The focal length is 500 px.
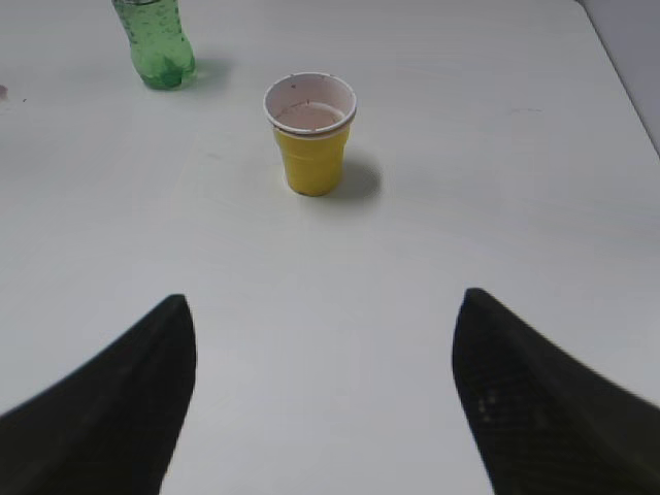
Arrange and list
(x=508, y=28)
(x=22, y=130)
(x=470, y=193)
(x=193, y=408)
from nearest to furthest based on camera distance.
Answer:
(x=193, y=408)
(x=470, y=193)
(x=22, y=130)
(x=508, y=28)

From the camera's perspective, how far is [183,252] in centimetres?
40.2

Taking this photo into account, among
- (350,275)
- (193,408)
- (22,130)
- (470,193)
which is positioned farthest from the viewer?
(22,130)

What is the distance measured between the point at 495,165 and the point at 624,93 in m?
0.170

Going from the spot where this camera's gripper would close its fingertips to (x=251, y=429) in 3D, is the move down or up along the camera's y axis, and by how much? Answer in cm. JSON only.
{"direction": "down", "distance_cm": 10.2}

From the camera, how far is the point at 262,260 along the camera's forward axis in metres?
0.396

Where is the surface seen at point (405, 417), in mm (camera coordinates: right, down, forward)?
(47, 121, 326)

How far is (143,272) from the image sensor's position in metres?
0.392

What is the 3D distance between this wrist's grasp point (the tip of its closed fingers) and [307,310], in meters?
0.252

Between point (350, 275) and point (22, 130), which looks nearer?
point (350, 275)

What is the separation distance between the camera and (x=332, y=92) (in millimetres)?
402

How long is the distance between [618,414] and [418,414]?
10.69 inches

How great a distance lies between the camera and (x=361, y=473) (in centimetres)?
30.8

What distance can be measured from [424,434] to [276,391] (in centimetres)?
9.9

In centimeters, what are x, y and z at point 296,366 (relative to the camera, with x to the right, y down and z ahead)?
(-2.4, 9.4, 34.7)

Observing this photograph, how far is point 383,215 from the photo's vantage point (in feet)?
1.379

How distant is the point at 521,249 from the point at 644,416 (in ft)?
1.127

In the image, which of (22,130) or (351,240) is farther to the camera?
(22,130)

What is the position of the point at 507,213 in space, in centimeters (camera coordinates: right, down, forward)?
(14.5, -1.2, 41.9)

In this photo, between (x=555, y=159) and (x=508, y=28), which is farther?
(x=508, y=28)

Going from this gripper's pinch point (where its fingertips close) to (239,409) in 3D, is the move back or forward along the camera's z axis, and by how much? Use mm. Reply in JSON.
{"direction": "forward", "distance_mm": 209}

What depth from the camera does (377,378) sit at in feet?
1.119

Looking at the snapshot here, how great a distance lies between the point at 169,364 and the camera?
0.101 metres

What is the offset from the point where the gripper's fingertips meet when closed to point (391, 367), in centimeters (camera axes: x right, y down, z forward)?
(4.1, 6.9, 22.4)

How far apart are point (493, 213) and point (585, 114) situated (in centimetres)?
15.9

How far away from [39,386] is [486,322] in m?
0.341

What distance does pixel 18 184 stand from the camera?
44.6 cm
